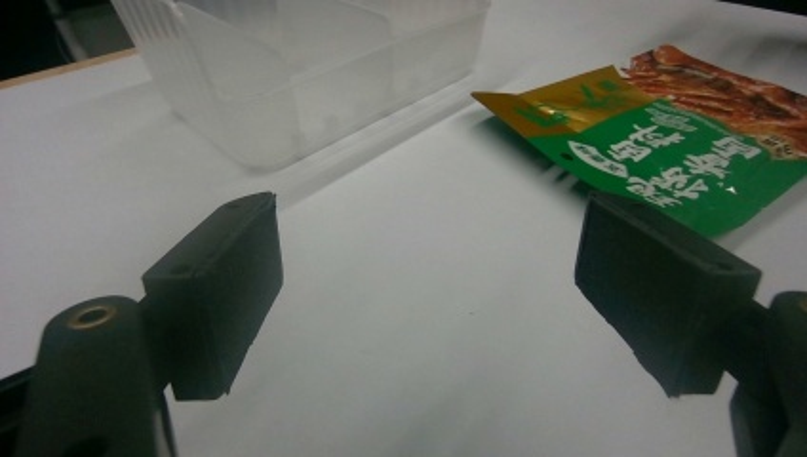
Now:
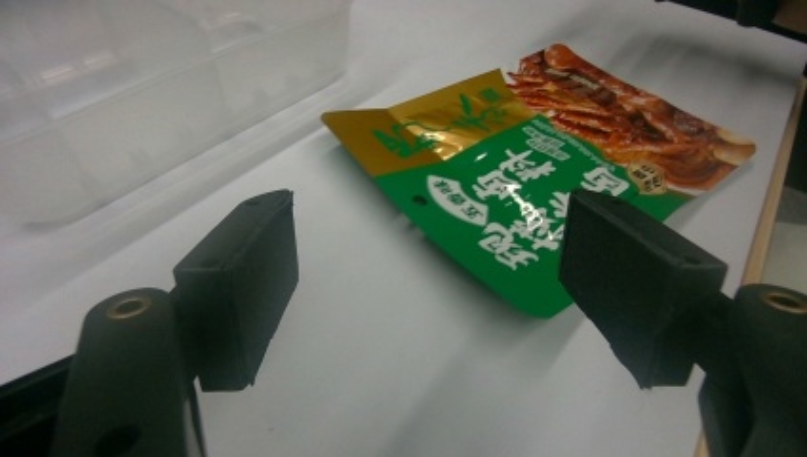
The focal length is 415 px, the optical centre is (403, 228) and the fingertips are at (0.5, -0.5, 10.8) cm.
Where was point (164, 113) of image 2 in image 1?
[353, 87]
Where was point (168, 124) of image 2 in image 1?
[353, 97]
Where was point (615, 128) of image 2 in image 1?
[737, 108]
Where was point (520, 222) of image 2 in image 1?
[657, 178]
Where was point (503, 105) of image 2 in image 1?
[622, 93]
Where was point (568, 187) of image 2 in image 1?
[700, 151]
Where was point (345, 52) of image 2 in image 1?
[477, 51]
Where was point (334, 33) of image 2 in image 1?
[474, 32]
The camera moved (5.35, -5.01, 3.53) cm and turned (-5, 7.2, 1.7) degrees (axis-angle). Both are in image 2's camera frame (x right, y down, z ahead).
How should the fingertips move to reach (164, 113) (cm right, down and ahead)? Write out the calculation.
Match in image 1: (353, 87)
Lens distortion: small
With the camera's turn undone = (353, 87) rotated by (5, -7.2, -1.7) degrees = (291, 44)
Parallax in x = 291 - 164 = 127 px
Pixels from centre = 291 - 403 = -112 px
Depth = (focal length * move right - pixels from centre * move ahead) / parallax = (415 * 5.35 - (-112) * 3.53) / 127 = (2220.25 - (-395.36)) / 127 = 2615.61 / 127 = 20.6 cm
Right of the camera ≈ -12.0 cm
Down from the camera ≈ -5.8 cm
Offset = (right, down, depth) - fingertips = (-12.0, -5.8, 20.6) - (0.5, -0.5, 10.8) = (-12.5, -5.3, 9.8) cm
Would closing now pinch that exact spot? no
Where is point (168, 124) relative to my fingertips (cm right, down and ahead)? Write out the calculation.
Match in image 1: (353, 97)
Lens distortion: small
With the camera's turn undone = (353, 97) rotated by (5, -7.2, -1.7) degrees = (292, 55)
Parallax in x = 292 - 168 = 124 px
Pixels from centre = 292 - 403 = -111 px
Depth = (focal length * move right - pixels from centre * move ahead) / parallax = (415 * 5.35 - (-111) * 3.53) / 124 = (2220.25 - (-391.83)) / 124 = 2612.08 / 124 = 21.1 cm
Right of the camera = (x - centre x) * depth / focal length = (168 - 403) * 21.1 / 415 = -11.9 cm
Down from the camera = (y - centre y) * depth / focal length = (124 - 228) * 21.1 / 415 = -5.3 cm
Offset = (right, down, depth) - fingertips = (-11.9, -5.3, 21.1) - (0.5, -0.5, 10.8) = (-12.4, -4.8, 10.3) cm
Would closing now pinch that exact spot? no
